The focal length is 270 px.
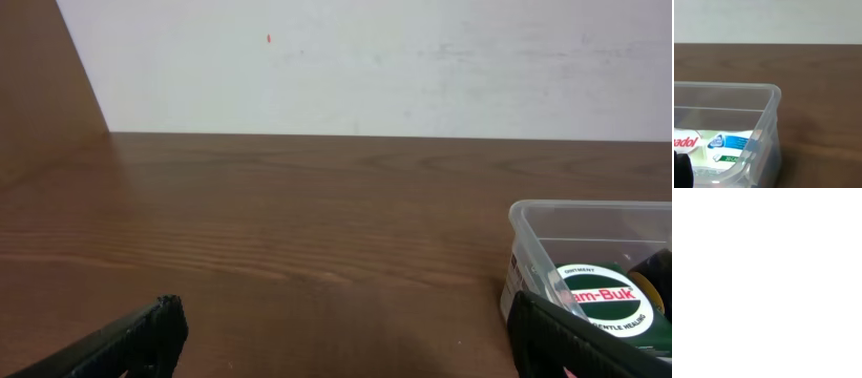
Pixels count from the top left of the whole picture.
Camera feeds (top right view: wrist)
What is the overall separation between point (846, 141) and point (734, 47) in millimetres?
414

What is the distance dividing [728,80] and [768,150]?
0.907ft

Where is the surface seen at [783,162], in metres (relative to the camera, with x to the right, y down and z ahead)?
(0.020, 0.082, 0.331)

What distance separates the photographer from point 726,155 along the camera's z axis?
0.906 ft

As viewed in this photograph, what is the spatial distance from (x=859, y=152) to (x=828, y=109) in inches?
3.90

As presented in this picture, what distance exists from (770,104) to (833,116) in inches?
5.72

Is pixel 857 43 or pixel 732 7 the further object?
pixel 732 7

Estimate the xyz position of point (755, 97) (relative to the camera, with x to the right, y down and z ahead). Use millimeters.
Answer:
(-13, 4, 310)

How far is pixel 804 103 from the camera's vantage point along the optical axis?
1.396 feet

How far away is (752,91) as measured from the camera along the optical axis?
30.7cm

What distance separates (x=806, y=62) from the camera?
543 millimetres

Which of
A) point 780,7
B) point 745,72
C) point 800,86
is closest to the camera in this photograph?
point 800,86

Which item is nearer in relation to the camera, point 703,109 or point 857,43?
point 703,109

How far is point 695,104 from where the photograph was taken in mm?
353

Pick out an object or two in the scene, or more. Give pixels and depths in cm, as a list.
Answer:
- container (765, 110): 26.8 cm
- packets (704, 148): 29.4 cm

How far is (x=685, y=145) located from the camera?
12.55 inches

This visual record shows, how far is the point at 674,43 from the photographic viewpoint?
75.3 centimetres

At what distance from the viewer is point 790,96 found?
0.449 meters
